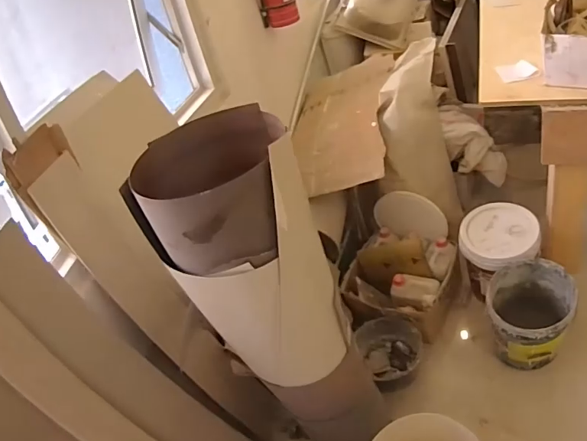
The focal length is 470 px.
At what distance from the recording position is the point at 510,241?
150.0 cm

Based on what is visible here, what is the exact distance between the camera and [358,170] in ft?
5.42

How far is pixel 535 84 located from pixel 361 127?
653mm

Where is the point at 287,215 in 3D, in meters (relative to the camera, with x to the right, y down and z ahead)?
(-0.011, -0.008, 0.818)

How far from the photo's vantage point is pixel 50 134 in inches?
39.84

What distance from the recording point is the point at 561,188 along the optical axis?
133.9 cm

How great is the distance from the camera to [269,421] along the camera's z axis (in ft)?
5.61

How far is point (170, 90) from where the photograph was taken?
1.67m

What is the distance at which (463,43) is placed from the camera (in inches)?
92.37

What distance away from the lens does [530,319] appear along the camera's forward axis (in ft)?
4.74

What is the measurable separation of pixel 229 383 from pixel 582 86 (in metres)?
1.48

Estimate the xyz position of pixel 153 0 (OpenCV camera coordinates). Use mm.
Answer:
(-521, -726, 1452)

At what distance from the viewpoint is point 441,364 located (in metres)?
1.59

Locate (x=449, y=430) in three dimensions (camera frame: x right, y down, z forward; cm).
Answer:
(35.2, 52.9, 102.7)
